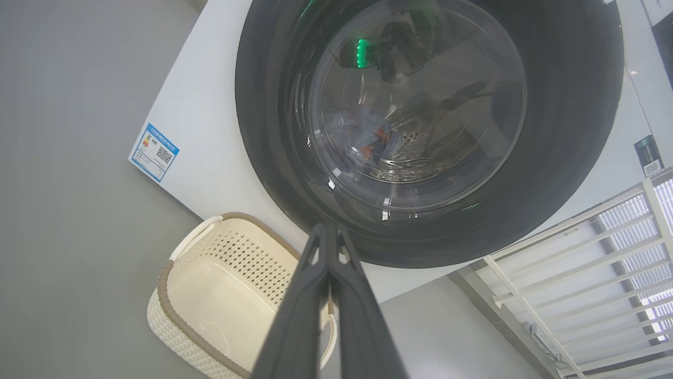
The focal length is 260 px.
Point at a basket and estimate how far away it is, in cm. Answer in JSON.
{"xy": [227, 271], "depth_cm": 55.2}
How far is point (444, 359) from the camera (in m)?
1.02
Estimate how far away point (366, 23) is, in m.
0.32
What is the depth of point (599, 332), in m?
1.45
